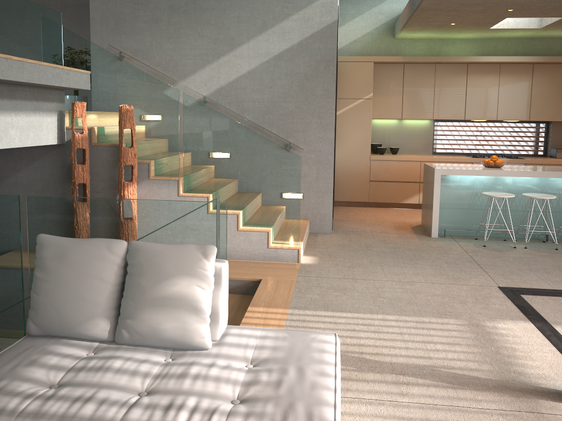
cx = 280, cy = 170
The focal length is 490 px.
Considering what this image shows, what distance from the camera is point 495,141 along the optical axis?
28.7ft

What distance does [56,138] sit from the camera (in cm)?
506

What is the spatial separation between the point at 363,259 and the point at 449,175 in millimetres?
1792

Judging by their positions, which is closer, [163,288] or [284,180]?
[163,288]

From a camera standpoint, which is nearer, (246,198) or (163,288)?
(163,288)

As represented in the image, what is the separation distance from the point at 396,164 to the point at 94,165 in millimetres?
4989

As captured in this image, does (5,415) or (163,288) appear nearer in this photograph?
(5,415)

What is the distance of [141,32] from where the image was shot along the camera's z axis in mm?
6460

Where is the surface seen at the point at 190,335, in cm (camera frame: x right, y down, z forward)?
(-43, 78, 229)

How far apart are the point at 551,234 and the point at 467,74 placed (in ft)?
10.5

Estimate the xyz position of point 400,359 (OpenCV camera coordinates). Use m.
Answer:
(0.76, 1.20, 3.06)

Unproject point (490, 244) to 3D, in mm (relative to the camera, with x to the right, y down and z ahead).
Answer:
(2591, 919, 5985)

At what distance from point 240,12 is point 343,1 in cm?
307

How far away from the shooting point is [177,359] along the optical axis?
2.26m

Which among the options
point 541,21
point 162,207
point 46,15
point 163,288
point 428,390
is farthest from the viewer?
point 541,21

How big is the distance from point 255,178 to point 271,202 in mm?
296

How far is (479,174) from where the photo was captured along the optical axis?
6.13 meters

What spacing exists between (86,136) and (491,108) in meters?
6.43

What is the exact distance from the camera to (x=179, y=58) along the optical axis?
6.43 m

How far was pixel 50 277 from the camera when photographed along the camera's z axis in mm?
2395

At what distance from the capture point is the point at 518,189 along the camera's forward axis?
625 cm

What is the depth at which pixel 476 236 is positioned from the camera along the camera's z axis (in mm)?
6202

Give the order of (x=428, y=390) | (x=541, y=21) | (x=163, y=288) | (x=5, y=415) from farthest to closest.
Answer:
(x=541, y=21), (x=428, y=390), (x=163, y=288), (x=5, y=415)
